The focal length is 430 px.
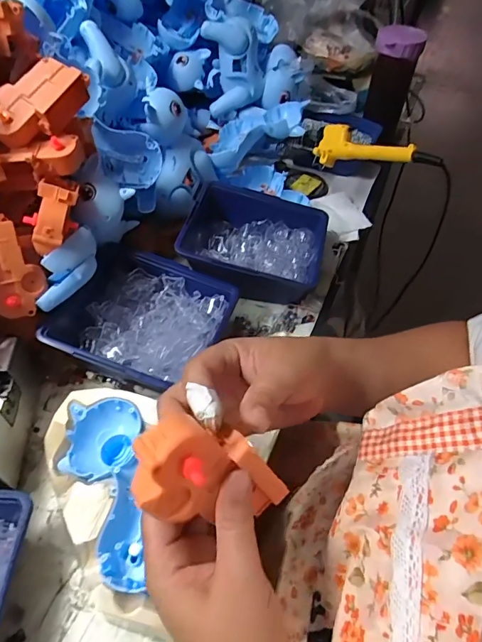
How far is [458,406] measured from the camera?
0.246 m

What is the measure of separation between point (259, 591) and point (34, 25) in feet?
1.739

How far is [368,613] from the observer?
225 millimetres

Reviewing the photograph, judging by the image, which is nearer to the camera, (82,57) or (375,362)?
(375,362)

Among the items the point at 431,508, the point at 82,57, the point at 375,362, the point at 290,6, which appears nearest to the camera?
the point at 431,508

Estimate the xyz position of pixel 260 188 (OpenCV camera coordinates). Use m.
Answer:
(0.030, -0.200, 0.648)

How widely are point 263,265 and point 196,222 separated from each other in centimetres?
12.2

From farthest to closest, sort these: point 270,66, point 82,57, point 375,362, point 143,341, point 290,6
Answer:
point 290,6, point 270,66, point 82,57, point 143,341, point 375,362

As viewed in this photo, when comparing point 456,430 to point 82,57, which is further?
point 82,57

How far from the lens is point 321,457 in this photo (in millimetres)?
525

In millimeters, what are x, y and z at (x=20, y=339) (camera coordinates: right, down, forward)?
(-219, 19, 427)

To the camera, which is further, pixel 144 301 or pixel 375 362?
pixel 144 301

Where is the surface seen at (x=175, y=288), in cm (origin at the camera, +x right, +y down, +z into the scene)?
(-7.4, -3.6, 48.3)

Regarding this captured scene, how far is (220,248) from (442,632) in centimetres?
44.4

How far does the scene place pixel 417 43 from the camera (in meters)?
0.606

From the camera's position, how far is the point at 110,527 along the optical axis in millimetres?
327

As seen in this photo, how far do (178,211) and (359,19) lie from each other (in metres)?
0.559

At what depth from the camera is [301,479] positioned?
518 mm

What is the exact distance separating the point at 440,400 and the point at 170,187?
43.1 cm

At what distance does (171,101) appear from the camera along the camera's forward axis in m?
0.522

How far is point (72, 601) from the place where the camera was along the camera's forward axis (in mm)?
338

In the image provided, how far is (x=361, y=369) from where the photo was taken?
326 mm

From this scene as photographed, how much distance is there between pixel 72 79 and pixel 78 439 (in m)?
0.333
